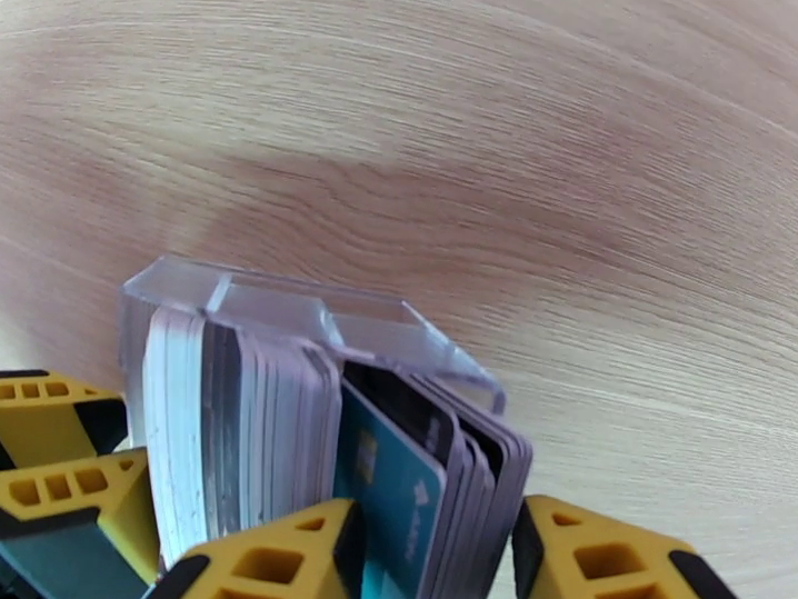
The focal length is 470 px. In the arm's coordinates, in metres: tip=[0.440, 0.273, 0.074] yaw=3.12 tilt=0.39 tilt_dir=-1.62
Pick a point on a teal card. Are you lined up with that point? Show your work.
Teal card: at (390, 492)
Going straight down, the gripper lands at: (442, 518)
Gap right in the picture ≈ -0.010 m
Gap up in the picture ≈ 0.010 m
Picture right, in the arm's axes = (cos(yaw), sin(yaw)) = (cos(3.12), sin(3.12)) = (-1.000, 0.022)
Picture up, in the arm's axes = (-sin(yaw), cos(yaw)) = (-0.022, -1.000)
Move = gap right × picture right + gap up × picture up = -0.010 × (-1.000, 0.022) + 0.010 × (-0.022, -1.000) = (0.010, -0.010) m
Goal = tip + move = (0.440, 0.273) + (0.010, -0.010) = (0.450, 0.263) m
Distance to move = √(0.010² + (-0.010)²) = 0.014 m
Lined up (within 0.02 m)? 0.014 < 0.02, so yes
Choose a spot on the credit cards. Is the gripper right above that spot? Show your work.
Credit cards: at (251, 426)
Going straight down, the gripper lands at: (442, 518)
Gap right in the picture ≈ -0.037 m
Gap up in the picture ≈ 0.022 m
Picture right, in the arm's axes = (cos(yaw), sin(yaw)) = (cos(3.12), sin(3.12)) = (-1.000, 0.022)
Picture up, in the arm's axes = (-sin(yaw), cos(yaw)) = (-0.022, -1.000)
Move = gap right × picture right + gap up × picture up = -0.037 × (-1.000, 0.022) + 0.022 × (-0.022, -1.000) = (0.037, -0.023) m
Goal = tip + move = (0.440, 0.273) + (0.037, -0.023) = (0.477, 0.250) m
Distance to move = √(0.037² + (-0.023)²) = 0.044 m
Lined up (within 0.02 m)? 0.044 ≥ 0.02, so no
